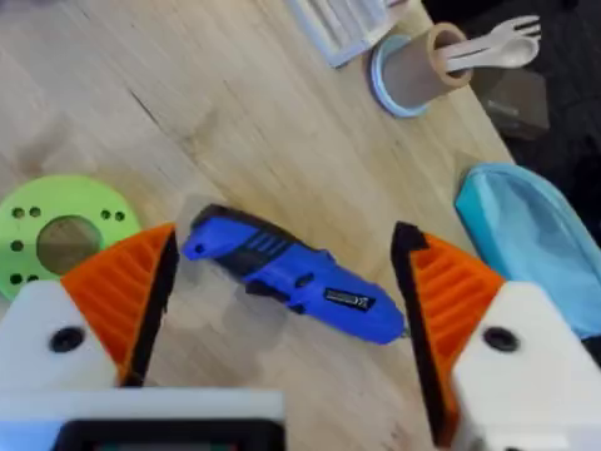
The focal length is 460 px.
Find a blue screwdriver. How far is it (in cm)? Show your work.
Position in the image: (289, 278)
Edges: (284, 305), (312, 247)
Apparent size = sqrt((312 - 284)**2 + (305 - 247)**2) = 64 px
True size ~ 4.8 cm
Distance from the camera = focal length * true size / apparent size = 460 * 4.8 / 64 = 34.5 cm
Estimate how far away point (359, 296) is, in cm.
36.0
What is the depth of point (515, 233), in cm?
46.9
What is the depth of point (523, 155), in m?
2.050
